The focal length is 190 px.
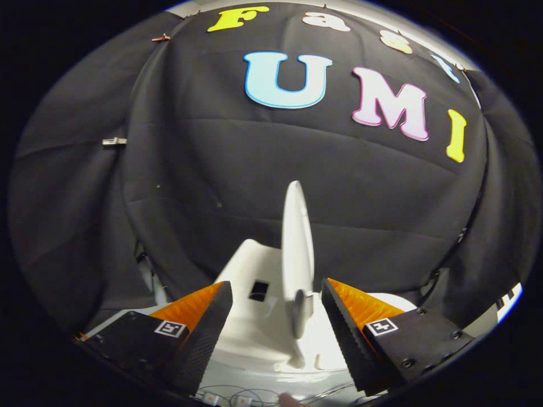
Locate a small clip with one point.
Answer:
(114,141)

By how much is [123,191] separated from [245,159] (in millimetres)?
553

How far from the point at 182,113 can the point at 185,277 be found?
0.822 m

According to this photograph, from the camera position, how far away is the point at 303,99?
0.542 m

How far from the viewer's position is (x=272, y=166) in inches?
24.40

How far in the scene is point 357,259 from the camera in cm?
72.5

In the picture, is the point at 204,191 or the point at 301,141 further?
the point at 204,191

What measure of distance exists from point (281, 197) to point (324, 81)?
1.733 ft

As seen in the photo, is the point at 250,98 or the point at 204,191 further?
the point at 204,191

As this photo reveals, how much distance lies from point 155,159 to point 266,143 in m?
0.443

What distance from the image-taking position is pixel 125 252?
24.90 inches

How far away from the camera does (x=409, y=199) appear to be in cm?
62.5

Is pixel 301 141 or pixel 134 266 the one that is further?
pixel 134 266

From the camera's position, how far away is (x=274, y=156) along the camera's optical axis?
610 mm

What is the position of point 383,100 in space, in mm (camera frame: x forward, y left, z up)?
(511, -422, 463)

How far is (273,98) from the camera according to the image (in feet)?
1.777

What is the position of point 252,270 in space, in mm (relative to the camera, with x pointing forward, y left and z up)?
(393, 44, -173)

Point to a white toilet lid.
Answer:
[297,237]

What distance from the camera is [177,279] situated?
759 millimetres
